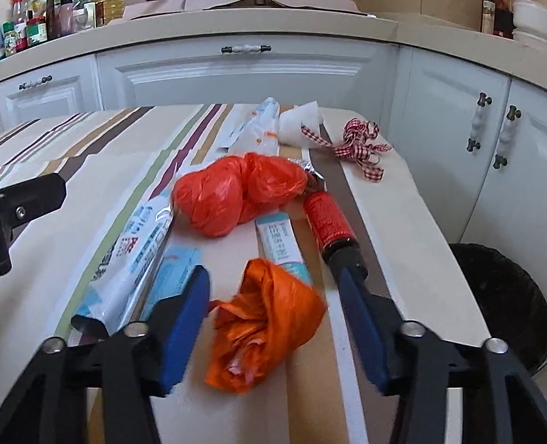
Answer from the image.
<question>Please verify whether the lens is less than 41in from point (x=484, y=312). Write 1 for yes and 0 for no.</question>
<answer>1</answer>
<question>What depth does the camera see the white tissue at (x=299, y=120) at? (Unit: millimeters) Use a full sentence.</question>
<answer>The white tissue at (x=299, y=120) is at a depth of 311mm.</answer>
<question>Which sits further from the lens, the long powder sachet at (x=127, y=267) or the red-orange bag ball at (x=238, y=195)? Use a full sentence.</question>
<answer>In this photo, of the red-orange bag ball at (x=238, y=195) and the long powder sachet at (x=127, y=267), the more distant one is the red-orange bag ball.</answer>
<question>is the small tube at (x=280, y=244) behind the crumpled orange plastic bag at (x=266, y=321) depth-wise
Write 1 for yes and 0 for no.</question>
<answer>1</answer>
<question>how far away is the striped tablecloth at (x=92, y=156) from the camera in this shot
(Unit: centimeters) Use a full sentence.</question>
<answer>From where the picture was taken, the striped tablecloth at (x=92, y=156) is about 30.9cm away.</answer>
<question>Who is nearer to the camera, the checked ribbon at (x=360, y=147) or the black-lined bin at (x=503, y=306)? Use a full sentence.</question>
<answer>Out of the checked ribbon at (x=360, y=147) and the black-lined bin at (x=503, y=306), closest to the camera is the checked ribbon.</answer>
